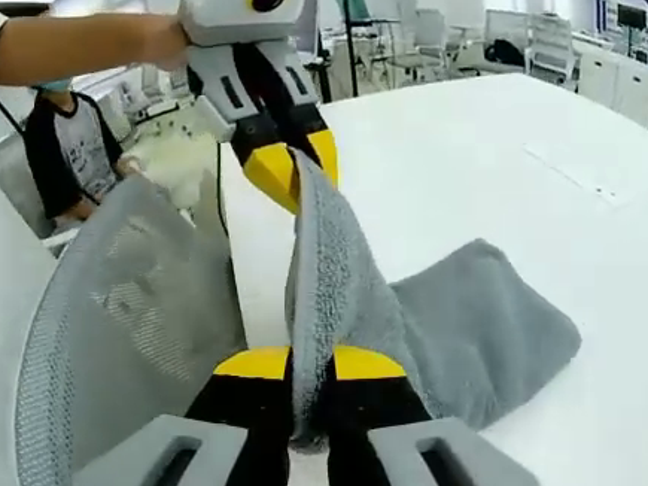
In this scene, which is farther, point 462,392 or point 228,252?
point 228,252

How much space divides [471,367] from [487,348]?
0.027m

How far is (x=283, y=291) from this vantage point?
368mm

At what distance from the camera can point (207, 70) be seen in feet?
0.568

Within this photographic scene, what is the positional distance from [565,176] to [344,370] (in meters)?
0.582

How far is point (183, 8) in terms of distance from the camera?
0.150 m

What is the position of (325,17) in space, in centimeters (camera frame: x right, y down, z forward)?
(8.2, -340.0, 390.0)

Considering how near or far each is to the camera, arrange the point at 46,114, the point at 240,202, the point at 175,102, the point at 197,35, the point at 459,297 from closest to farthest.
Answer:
the point at 197,35, the point at 459,297, the point at 240,202, the point at 46,114, the point at 175,102

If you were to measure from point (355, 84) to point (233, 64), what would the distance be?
6.772 ft

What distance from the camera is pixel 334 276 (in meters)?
0.135

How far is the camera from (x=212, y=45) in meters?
0.175

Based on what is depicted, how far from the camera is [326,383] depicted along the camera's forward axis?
9.7 cm

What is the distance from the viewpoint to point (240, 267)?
0.407m

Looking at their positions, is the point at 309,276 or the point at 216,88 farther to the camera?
the point at 216,88

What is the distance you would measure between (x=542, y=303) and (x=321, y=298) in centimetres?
29.4

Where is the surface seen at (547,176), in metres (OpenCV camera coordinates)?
(0.406, -0.105, 0.457)

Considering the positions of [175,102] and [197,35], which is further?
[175,102]

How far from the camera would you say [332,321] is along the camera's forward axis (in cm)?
12.0

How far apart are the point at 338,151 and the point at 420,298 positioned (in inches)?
15.33

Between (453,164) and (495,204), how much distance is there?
0.133 metres

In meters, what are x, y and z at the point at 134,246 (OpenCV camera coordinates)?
(-0.205, 0.009, 0.300)

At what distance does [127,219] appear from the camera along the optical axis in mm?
305

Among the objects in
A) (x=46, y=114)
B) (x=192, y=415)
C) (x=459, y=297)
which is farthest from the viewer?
(x=46, y=114)
